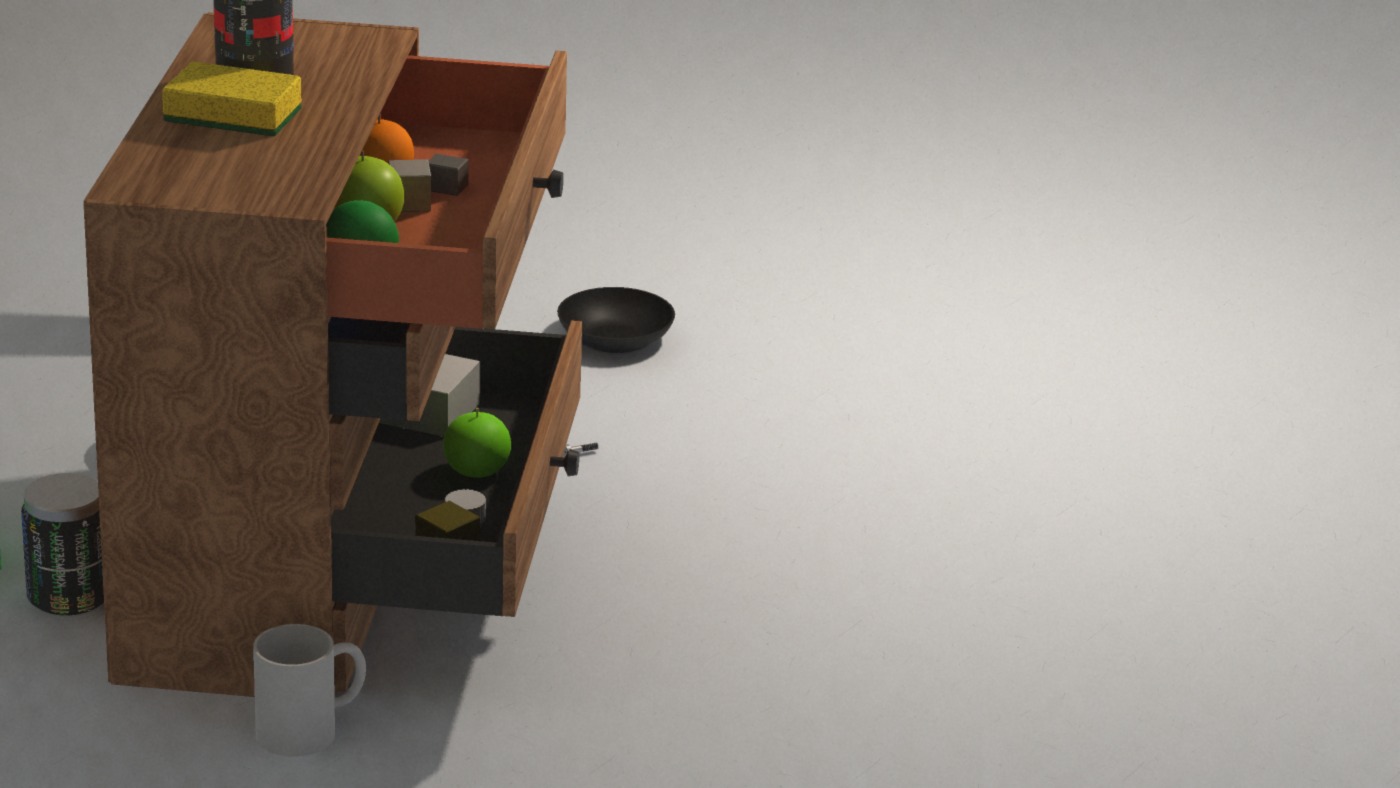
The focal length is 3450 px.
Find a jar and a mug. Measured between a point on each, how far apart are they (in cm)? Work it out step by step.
Jar: at (63, 544), depth: about 343.4 cm
Mug: at (299, 688), depth: about 323.5 cm
Offset across the image: about 28.7 cm
Depth offset = 343.4 - 323.5 = 19.9 cm
Distance = sqrt(offset across the image^2 + depth offset^2) = sqrt(28.7^2 + 19.9^2) = 34.9 cm
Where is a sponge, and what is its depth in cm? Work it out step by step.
Pixel: (232, 98)
Edge pixels: (162, 89), (300, 108)
Span in pixels = sqrt((300 - 162)^2 + (108 - 89)^2) = 139 px
True span: about 13.2 cm
Depth = focal length * true span / span in pixels = 3450 * 13.2 / 139 = 327.6 cm
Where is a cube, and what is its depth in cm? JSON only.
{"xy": [414, 184], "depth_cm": 335.8}
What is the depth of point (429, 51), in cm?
484.2
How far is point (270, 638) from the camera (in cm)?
328.1
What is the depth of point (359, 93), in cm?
337.7
